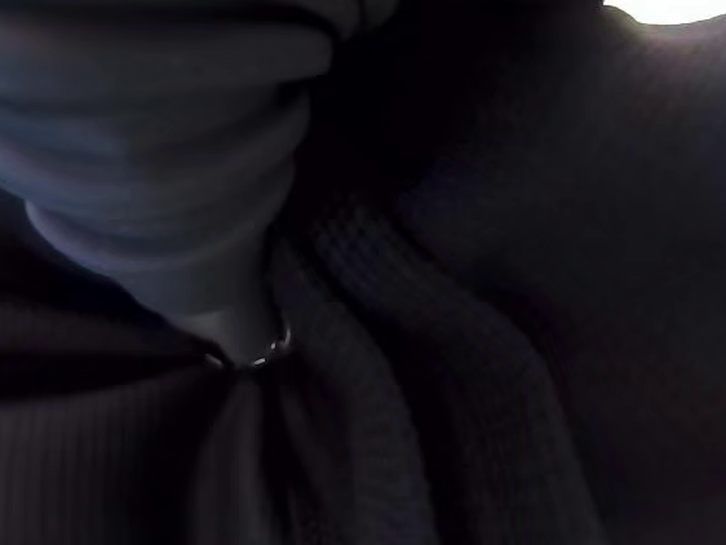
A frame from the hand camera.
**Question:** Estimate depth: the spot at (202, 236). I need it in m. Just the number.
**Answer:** 0.058

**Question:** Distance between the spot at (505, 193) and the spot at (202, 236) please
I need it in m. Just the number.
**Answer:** 0.047

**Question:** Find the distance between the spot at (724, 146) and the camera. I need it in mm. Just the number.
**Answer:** 62

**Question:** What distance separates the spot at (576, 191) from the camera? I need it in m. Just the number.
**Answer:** 0.068

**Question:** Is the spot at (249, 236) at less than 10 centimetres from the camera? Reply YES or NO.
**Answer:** YES

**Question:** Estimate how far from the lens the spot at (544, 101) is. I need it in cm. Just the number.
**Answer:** 6.7

